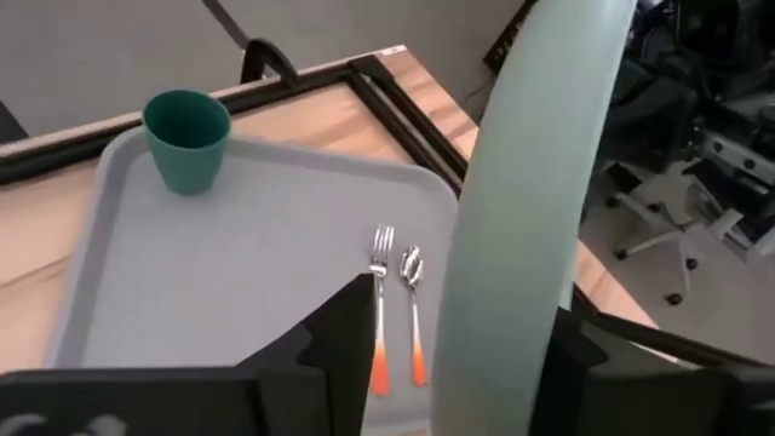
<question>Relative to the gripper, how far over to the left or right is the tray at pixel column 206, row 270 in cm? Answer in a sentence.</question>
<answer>I'd say 21.0 cm left.</answer>
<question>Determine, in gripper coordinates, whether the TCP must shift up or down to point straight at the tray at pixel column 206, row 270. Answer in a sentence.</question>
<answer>The gripper should go down.</answer>
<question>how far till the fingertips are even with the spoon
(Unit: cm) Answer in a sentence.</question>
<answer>It's 38.2 cm.</answer>
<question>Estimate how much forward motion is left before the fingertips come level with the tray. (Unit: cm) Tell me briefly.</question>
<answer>28.2 cm from the fingertips.</answer>
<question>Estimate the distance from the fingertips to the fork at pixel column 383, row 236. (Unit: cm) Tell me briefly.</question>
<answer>42.5 cm in a straight line.</answer>
